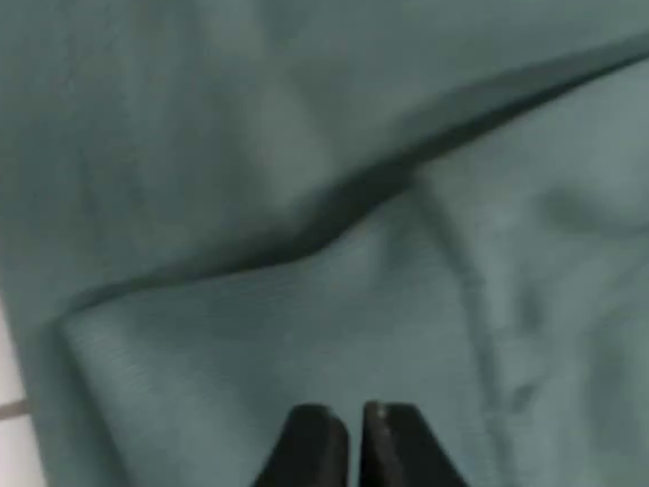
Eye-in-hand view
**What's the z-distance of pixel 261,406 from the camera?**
153 millimetres

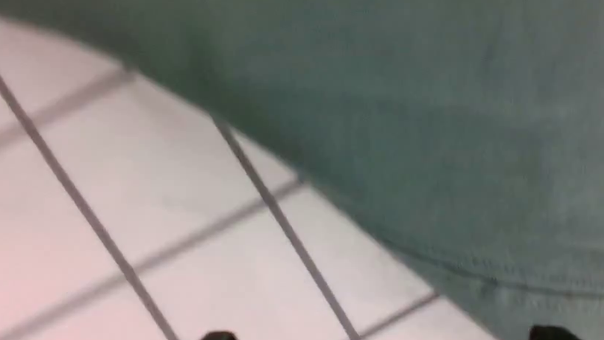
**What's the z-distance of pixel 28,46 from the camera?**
176 millimetres

